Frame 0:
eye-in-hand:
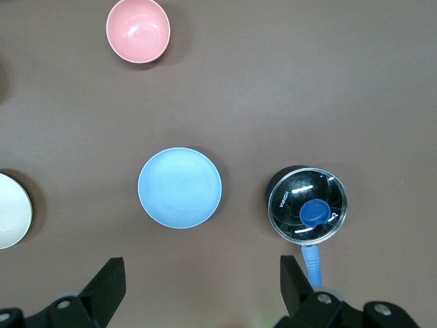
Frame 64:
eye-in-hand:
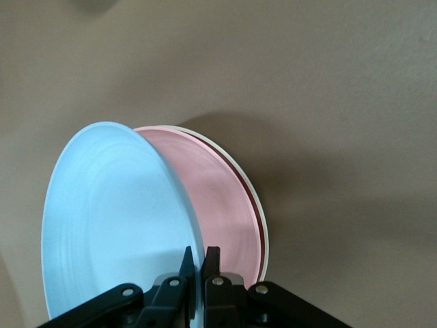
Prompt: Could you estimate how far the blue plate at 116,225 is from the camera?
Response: ~22.0 centimetres

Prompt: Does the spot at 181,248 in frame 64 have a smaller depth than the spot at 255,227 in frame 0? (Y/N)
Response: Y

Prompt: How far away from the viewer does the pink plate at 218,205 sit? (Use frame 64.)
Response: ~23.6 centimetres

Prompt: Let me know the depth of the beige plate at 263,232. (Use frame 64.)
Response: ~21.7 centimetres

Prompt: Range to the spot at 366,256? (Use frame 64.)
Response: ~19.6 centimetres

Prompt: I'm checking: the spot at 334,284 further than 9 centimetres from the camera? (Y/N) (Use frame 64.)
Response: Y

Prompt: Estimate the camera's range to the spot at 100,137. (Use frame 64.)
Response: ~19.4 centimetres

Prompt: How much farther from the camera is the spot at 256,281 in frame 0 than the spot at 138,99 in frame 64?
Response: 40.2 centimetres

